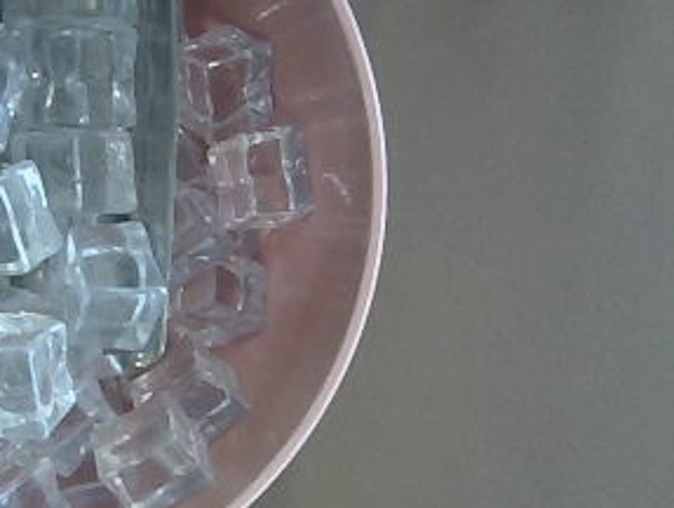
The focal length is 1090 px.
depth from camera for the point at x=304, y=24 10.6 in.
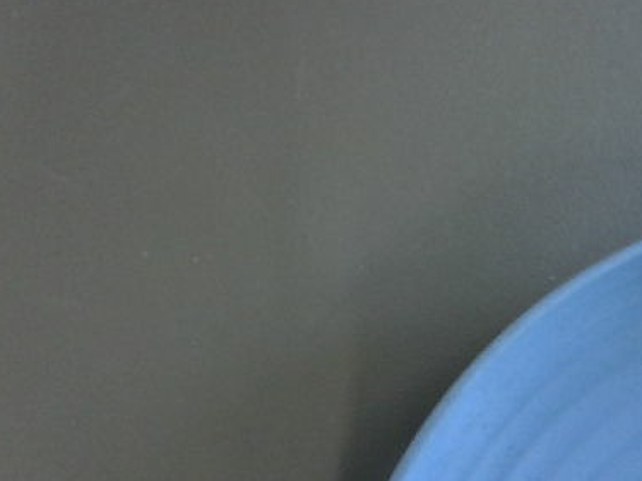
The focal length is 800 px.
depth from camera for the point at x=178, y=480 7.2 in.
